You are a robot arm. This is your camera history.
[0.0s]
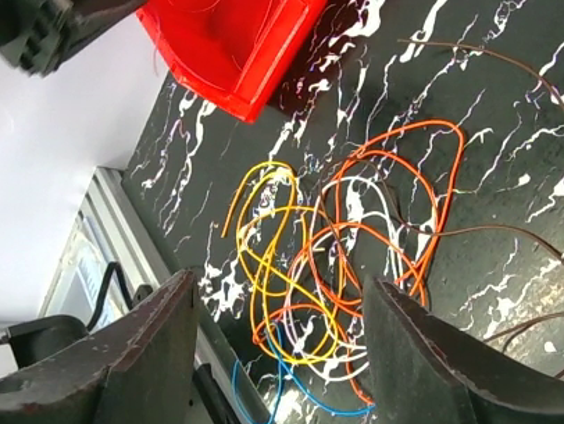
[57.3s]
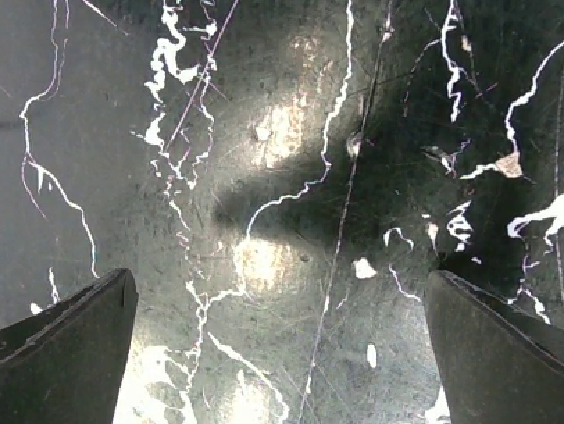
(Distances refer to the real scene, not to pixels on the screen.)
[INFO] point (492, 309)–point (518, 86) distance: 2.1 inches
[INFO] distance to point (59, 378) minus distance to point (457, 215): -1.7 inches
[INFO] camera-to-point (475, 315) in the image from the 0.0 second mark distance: 12.3 inches
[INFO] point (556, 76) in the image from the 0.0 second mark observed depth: 11.5 inches
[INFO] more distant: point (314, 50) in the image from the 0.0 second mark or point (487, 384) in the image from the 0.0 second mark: point (314, 50) in the image from the 0.0 second mark
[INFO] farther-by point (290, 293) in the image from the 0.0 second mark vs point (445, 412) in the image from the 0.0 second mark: 13.8 inches
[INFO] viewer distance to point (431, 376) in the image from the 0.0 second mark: 3.2 inches
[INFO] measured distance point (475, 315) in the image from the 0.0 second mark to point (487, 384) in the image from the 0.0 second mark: 10.1 inches
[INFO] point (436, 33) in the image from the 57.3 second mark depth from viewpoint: 5.2 inches
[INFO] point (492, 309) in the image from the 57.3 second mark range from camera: 4.3 inches
